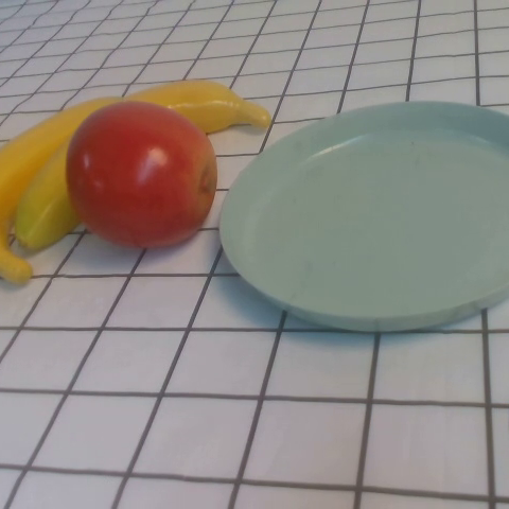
1. How should the red apple at 141,163 be displaced, using the camera's left/right, up/down and forward/back directions, so that it sits where the plate at 401,216 is?
Right: 0.136 metres, down: 0.024 metres and forward: 0.036 metres.
2. Considering only width, is the red apple narrow enough to pass between fingers opened to 0.1 metres? Write 1 for yes and 0 for no.
1
3. Pretend the robot grabs the banana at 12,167 and brings it to the red apple. Does the gripper carry it left or right in the frame?
Right.
